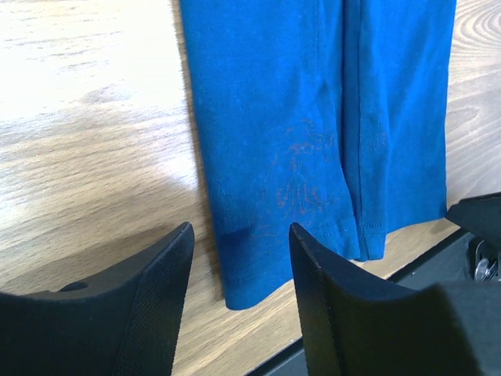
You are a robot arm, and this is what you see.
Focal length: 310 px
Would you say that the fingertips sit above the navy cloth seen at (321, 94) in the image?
no
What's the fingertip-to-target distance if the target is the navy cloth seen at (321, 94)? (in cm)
9.7 cm
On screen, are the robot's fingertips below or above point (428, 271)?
above
